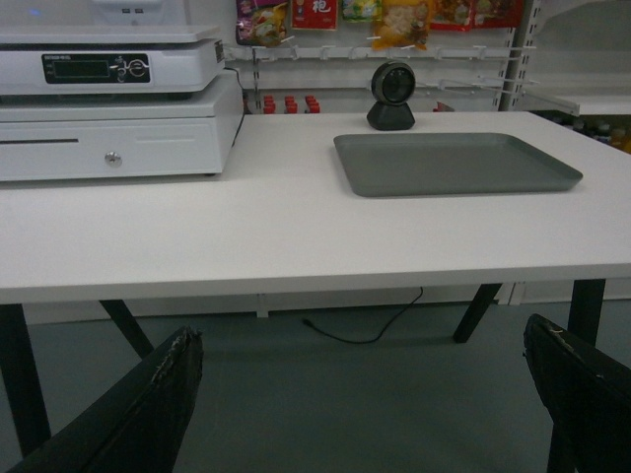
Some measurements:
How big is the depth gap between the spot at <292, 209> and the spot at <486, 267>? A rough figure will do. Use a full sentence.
The depth gap between the spot at <486, 267> and the farther spot at <292, 209> is 11cm.
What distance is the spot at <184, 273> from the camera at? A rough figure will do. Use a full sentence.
The z-distance from the camera to the spot at <184, 273> is 40cm.
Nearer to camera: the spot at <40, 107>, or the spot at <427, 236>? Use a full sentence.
Of the spot at <40, 107> and the spot at <427, 236>, the one in front from the camera's view is the spot at <427, 236>.
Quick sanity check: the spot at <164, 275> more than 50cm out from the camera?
no
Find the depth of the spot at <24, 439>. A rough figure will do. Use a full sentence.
The spot at <24, 439> lies at roughly 65cm from the camera.
